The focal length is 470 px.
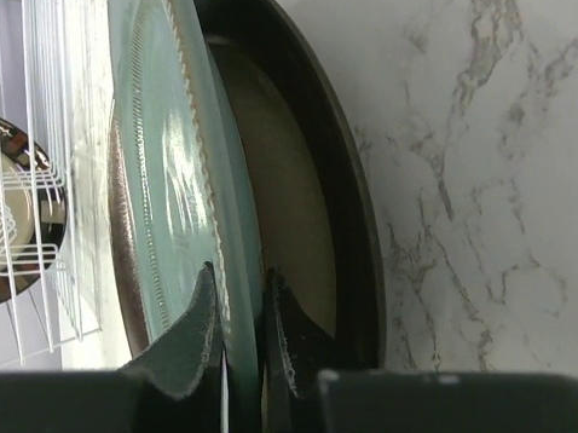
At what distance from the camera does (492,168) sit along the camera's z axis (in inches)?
4.60

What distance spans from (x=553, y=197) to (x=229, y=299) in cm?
7.4

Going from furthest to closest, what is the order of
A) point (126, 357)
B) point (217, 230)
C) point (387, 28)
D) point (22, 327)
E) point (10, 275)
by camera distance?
1. point (22, 327)
2. point (10, 275)
3. point (126, 357)
4. point (387, 28)
5. point (217, 230)

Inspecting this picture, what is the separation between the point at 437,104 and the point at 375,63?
0.026 metres

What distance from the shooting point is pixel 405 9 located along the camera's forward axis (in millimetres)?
133

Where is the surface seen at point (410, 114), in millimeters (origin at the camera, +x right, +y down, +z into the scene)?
(34, -29, 135)

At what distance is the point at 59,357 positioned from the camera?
0.798 m

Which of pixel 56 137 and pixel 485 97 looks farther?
pixel 56 137

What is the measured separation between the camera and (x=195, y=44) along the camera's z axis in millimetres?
104

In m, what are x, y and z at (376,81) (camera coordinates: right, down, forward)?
(0.026, -0.041, 0.144)

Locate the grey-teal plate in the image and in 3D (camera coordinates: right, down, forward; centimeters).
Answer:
[168, 143], at (-5.4, -3.3, 20.9)

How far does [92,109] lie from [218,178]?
37.8 cm

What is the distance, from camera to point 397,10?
0.135 meters

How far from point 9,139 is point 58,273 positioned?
0.203m

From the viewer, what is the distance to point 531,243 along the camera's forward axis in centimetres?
11.1

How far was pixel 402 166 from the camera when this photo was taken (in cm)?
14.0

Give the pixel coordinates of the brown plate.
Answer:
(296, 202)

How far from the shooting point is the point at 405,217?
5.52 inches

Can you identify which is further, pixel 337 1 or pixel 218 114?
pixel 337 1
